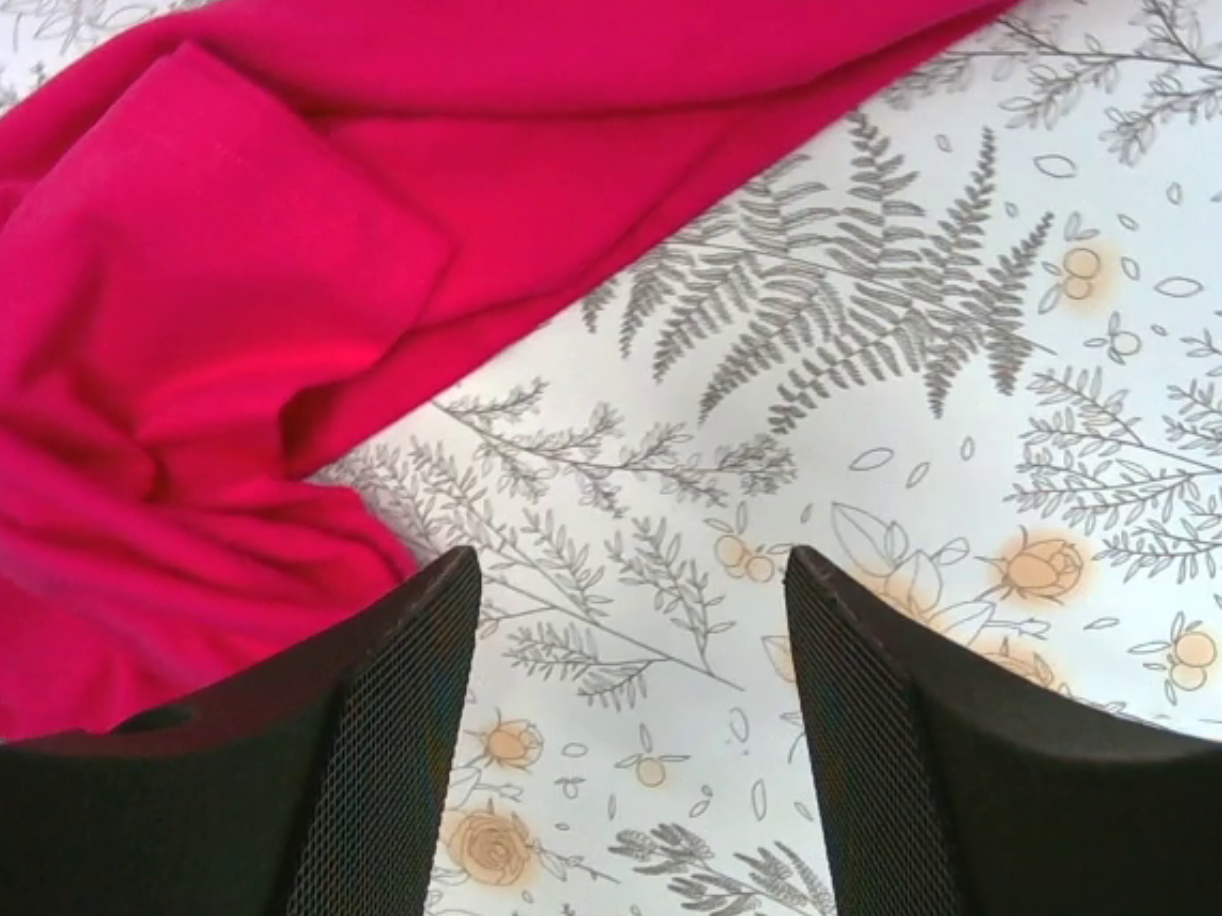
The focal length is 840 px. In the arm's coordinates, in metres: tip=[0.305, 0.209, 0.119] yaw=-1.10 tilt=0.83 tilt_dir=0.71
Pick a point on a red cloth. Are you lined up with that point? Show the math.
Red cloth: at (283, 210)
Where the gripper would land if lowered straight down: (722, 496)
Offset right in the picture: about -0.118 m
Offset up in the picture: about 0.081 m
Picture right, in the arm's axes = (cos(yaw), sin(yaw)) = (cos(-1.10), sin(-1.10)) = (0.454, -0.891)
Picture up, in the arm's axes = (-sin(yaw), cos(yaw)) = (0.891, 0.454)
Move = offset right * picture right + offset up * picture up = -0.118 * (0.454, -0.891) + 0.081 * (0.891, 0.454) = (0.019, 0.142) m
Goal = tip + move = (0.305, 0.209) + (0.019, 0.142) = (0.324, 0.351) m
Distance to move = sqrt(0.019^2 + 0.142^2) = 0.143 m
Lined up (within 0.02 m)? 0.143 >= 0.02, so no
